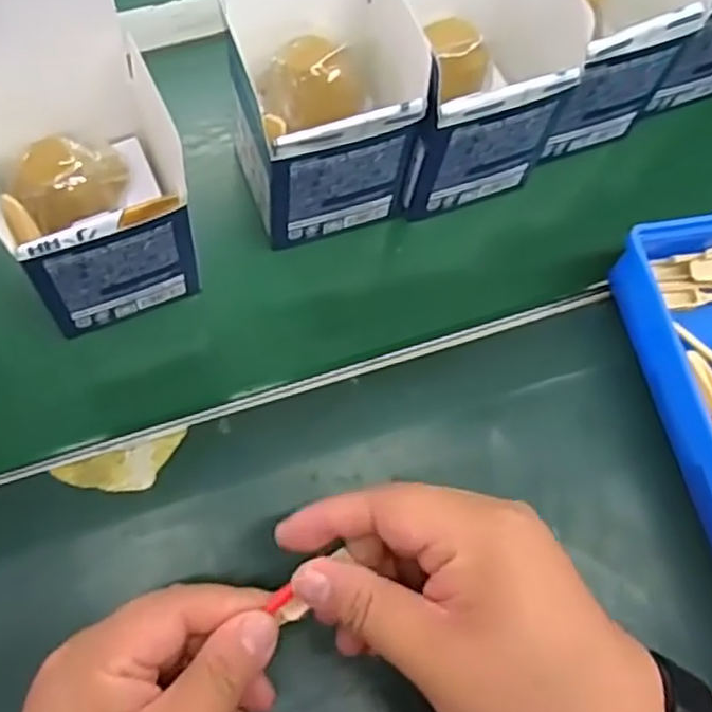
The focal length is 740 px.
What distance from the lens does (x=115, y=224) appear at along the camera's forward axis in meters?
0.32

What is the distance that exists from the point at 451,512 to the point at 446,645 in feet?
0.15

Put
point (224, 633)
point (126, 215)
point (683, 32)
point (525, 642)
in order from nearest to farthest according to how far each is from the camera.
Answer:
point (525, 642), point (224, 633), point (126, 215), point (683, 32)

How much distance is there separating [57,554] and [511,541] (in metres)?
0.22

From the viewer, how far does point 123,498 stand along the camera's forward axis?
1.218 feet

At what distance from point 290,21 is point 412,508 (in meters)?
0.26

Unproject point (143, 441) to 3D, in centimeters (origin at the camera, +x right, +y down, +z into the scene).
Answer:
(-11.2, 4.4, 38.2)

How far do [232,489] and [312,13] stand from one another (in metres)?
0.25

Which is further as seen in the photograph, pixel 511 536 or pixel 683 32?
pixel 683 32

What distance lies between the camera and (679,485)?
404 millimetres

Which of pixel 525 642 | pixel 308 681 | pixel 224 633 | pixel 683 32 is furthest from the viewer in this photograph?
pixel 683 32

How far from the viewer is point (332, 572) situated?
0.29 metres

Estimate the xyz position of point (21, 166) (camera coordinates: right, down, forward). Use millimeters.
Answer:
(-161, -91, 335)

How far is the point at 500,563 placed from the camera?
26.9cm

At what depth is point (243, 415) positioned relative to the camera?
38.7cm

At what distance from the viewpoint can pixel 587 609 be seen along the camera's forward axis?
0.907 feet

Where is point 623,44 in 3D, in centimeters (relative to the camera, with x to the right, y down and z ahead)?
(13.7, -16.3, 39.2)

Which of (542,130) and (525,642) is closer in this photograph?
(525,642)

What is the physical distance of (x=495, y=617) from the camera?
0.27m

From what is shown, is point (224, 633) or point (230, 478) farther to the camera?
point (230, 478)

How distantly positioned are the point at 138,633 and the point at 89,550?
9.8cm

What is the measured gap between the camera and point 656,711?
0.890 ft

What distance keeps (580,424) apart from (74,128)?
30.2 cm
